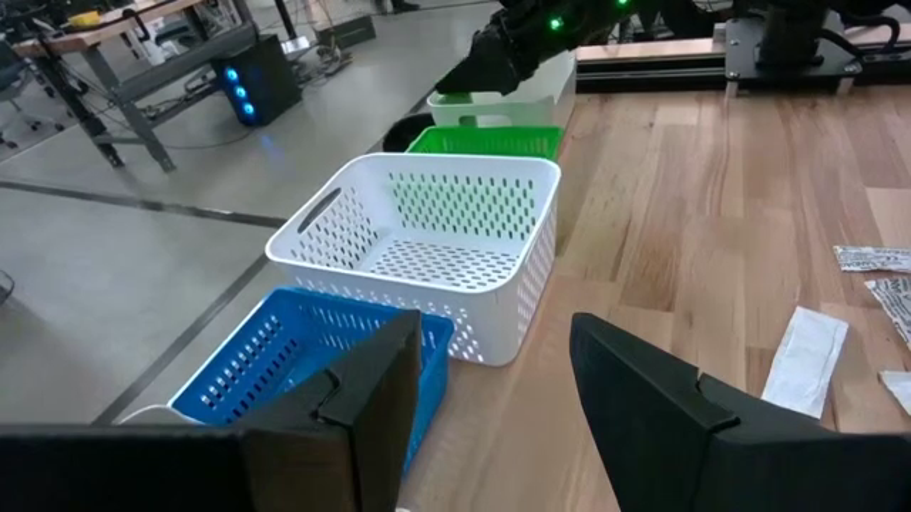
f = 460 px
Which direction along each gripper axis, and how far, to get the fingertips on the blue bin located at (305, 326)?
13.0cm left, 11.5cm down, 22.2cm forward.

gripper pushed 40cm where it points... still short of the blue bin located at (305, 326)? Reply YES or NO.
NO.

